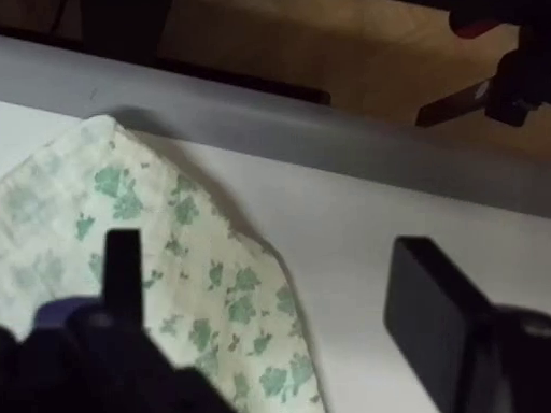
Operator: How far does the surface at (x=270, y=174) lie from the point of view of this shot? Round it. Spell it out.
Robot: Sixteen inches.
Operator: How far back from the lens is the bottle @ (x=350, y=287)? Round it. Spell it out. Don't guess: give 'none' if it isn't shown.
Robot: none
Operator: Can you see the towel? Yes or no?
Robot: Yes.
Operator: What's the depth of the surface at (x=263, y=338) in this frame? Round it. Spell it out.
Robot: Sixteen inches.
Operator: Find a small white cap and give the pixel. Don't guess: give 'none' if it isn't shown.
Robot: none
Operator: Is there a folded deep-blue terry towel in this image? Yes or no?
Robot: No.
